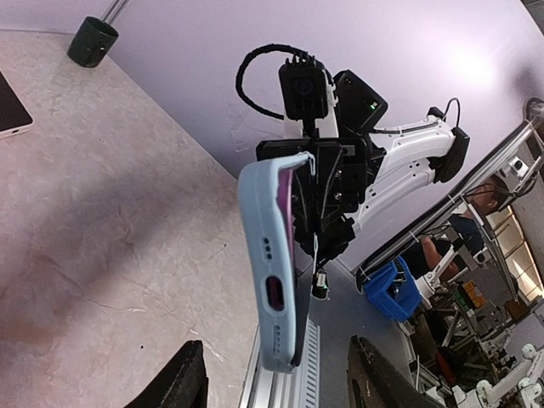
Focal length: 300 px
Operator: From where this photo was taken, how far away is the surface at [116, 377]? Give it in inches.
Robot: About 8.1 in.
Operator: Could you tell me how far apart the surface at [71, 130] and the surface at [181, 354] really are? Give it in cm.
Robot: Around 41.9 cm.
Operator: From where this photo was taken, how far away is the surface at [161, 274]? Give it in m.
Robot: Looks like 0.337 m.
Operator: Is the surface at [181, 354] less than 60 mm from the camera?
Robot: No.
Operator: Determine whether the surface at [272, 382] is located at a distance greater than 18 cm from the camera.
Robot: Yes.
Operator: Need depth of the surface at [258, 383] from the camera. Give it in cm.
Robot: 31.9 cm.
